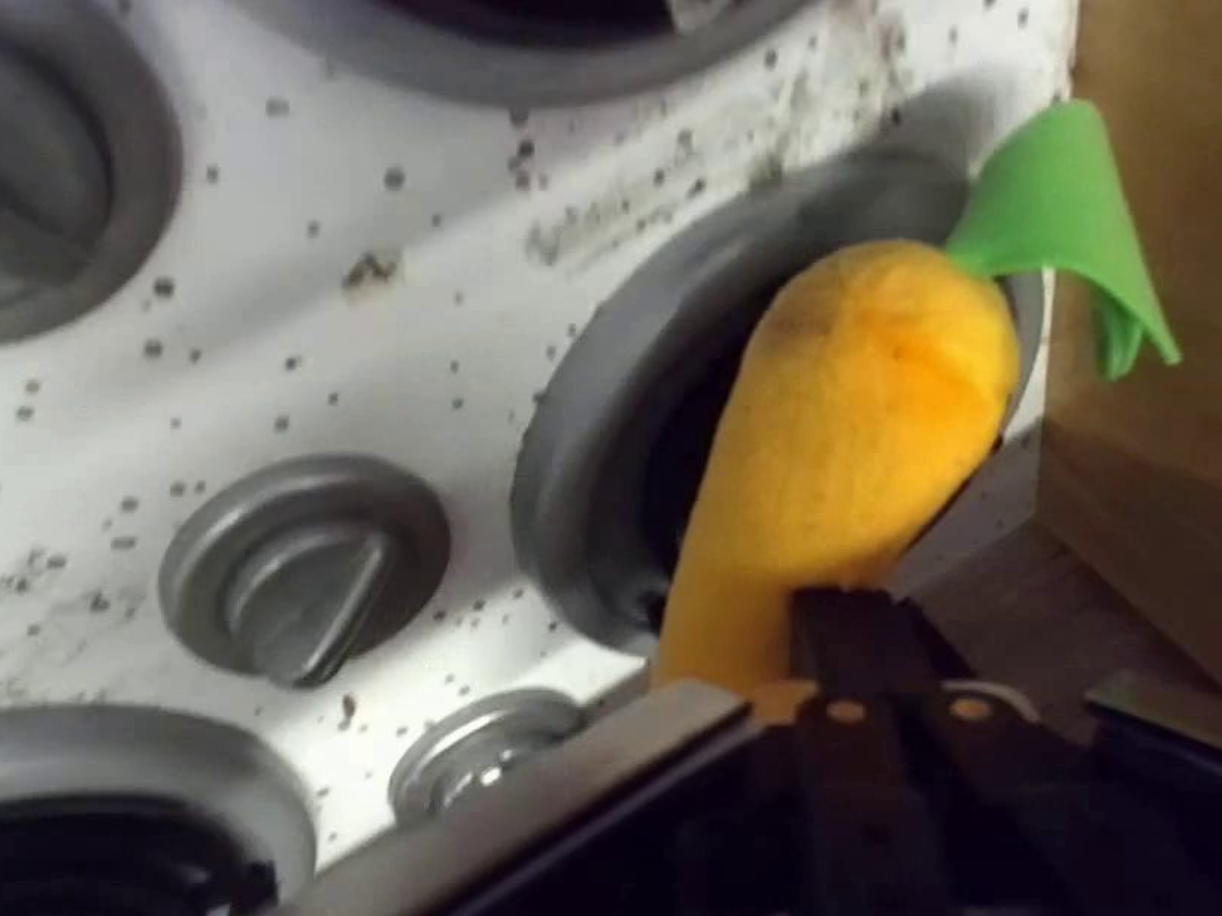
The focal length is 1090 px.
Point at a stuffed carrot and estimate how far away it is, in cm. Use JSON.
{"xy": [840, 433], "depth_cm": 16.0}
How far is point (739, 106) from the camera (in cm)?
18.3
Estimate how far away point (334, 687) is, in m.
0.235
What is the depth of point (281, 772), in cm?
24.1
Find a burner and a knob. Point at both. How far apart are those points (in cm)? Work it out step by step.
Burner: pixel (639, 418), depth ≈ 21.1 cm
Knob: pixel (311, 576), depth ≈ 19.4 cm
Gap in the image plane ≈ 6.5 cm
Depth gap = 21.1 - 19.4 = 1.7 cm
Straight-line distance = sqrt(gap in the image plane^2 + depth gap^2) = sqrt(6.5^2 + 1.7^2) = 6.7 cm
